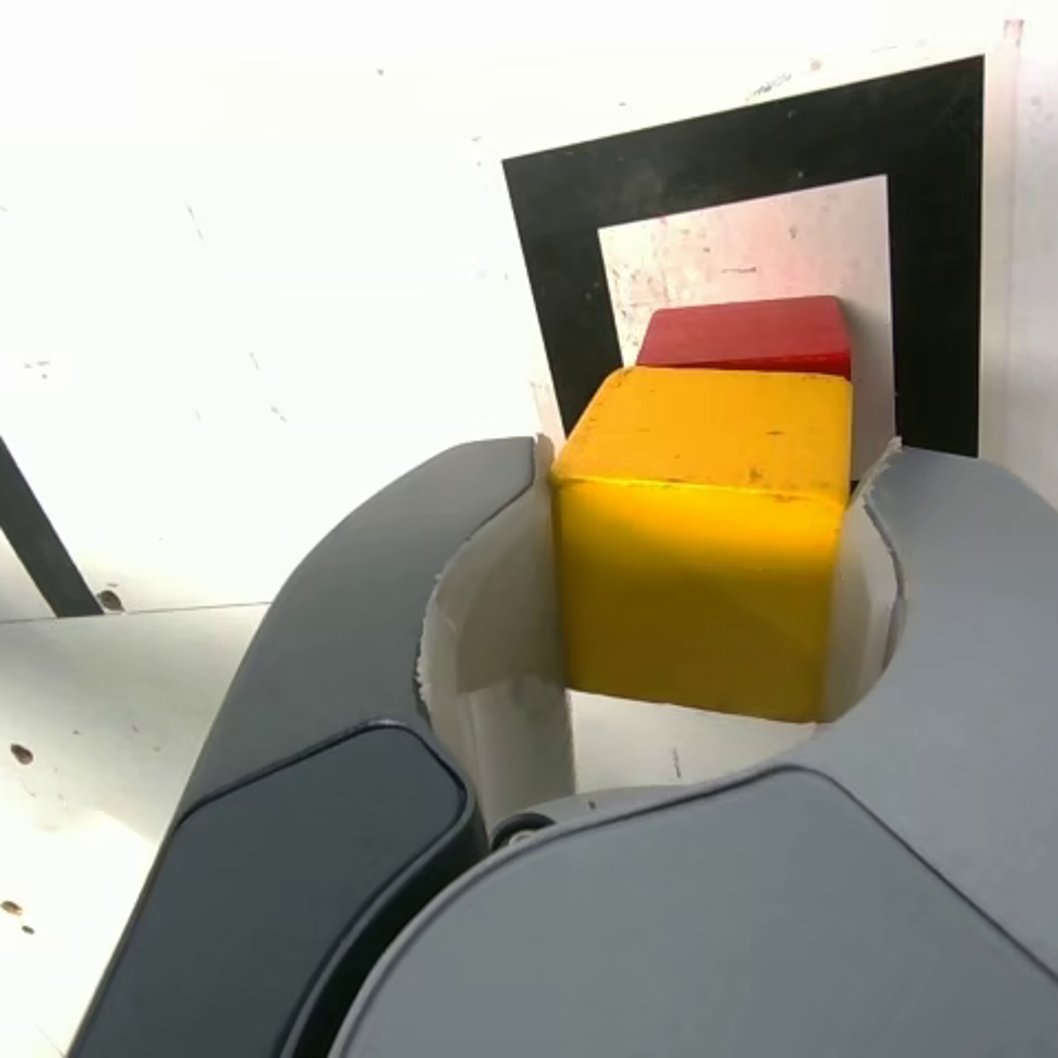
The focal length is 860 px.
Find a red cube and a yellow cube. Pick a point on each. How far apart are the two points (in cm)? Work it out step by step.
Red cube: at (748, 336), depth ≈ 17.1 cm
Yellow cube: at (702, 538), depth ≈ 11.1 cm
Gap across the image ≈ 4.4 cm
Depth gap = 17.1 − 11.1 = 6.0 cm
Straight-line distance = √(gap across the image² + depth gap²) = √(4.4² + 6.0²) = 7.4 cm
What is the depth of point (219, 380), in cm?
23.1
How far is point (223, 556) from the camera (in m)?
0.26
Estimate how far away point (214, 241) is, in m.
0.21
